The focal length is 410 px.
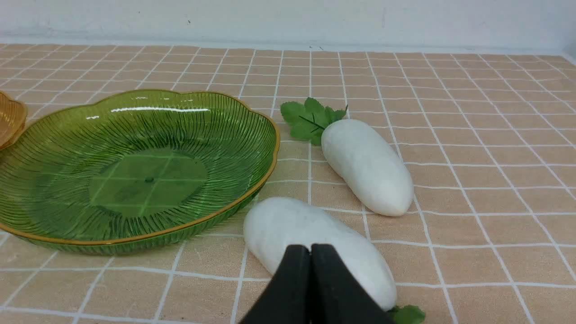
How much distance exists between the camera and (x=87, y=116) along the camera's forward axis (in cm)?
43.4

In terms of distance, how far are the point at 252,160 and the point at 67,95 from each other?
1.080 ft

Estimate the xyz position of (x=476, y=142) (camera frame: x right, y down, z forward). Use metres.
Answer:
(0.203, -0.030, 0.463)

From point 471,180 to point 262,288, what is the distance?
237 mm

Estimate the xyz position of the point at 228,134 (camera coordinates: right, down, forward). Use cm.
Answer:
(-7.5, -3.8, 44.9)

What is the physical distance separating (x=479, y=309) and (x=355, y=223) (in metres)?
0.112

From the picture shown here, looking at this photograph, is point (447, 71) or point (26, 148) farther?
point (447, 71)

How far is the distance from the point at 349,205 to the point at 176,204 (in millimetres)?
154

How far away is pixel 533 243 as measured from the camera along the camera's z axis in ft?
1.078

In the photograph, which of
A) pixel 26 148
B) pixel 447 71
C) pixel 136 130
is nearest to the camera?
pixel 26 148

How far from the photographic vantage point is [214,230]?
337 millimetres

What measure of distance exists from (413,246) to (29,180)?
1.123 ft

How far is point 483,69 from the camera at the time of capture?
0.654 m

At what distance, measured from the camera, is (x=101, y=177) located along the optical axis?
399mm

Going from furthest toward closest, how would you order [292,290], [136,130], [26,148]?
[136,130], [26,148], [292,290]

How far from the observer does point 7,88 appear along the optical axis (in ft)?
1.918

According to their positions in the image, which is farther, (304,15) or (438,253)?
(304,15)

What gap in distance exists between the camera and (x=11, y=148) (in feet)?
1.232

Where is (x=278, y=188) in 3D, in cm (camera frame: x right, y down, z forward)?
(-1.7, 1.8, 38.8)

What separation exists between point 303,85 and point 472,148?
25.6 centimetres

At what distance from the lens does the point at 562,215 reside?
1.173 ft

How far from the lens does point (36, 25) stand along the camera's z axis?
2.504 feet

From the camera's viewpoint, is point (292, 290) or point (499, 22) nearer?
point (292, 290)
